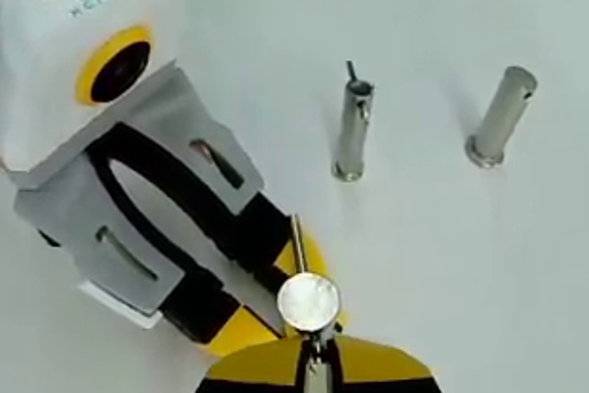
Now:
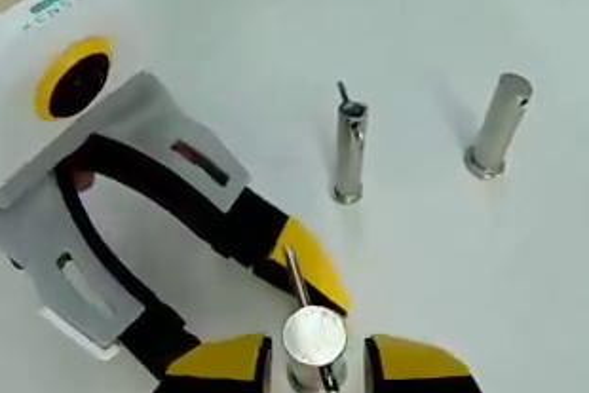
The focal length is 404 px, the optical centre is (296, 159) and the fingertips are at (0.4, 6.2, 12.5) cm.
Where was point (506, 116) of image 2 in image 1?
[509, 108]
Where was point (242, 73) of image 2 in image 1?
[251, 46]
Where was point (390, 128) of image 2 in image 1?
[395, 109]
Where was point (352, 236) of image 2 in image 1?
[350, 213]
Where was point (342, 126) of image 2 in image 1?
[348, 103]
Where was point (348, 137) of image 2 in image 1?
[353, 115]
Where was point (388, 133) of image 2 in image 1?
[393, 114]
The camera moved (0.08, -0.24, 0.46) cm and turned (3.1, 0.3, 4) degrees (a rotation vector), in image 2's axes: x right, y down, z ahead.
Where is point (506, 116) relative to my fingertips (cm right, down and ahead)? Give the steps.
Same point in image 1: (509, 108)
Lens distortion: too large to triangulate
Depth by eye ≈ 19.4 cm
Right of the camera ≈ 11.2 cm
Down from the camera ≈ -2.3 cm
From the fingertips = (right, down, depth) - fingertips = (11.2, -2.3, 19.4) - (0.4, 6.2, 12.5) = (10.8, -8.5, 6.9) cm
Would closing now pinch that exact spot? no
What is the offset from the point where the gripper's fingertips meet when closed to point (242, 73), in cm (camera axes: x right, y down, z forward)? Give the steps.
Same point in image 1: (251, 46)
Lens distortion: small
Without the rotation = (251, 46) rotated by (-3.1, -0.3, -4) degrees = (243, 73)
Shift in x = 243 - 242 = 1 px, too small to triangulate
Depth by eye ≈ 30.3 cm
Right of the camera ≈ -4.2 cm
Down from the camera ≈ -6.6 cm
From the fingertips = (right, down, depth) - fingertips = (-4.2, -6.6, 30.3) - (0.4, 6.2, 12.5) = (-4.6, -12.8, 17.8) cm
Would closing now pinch that exact spot? no
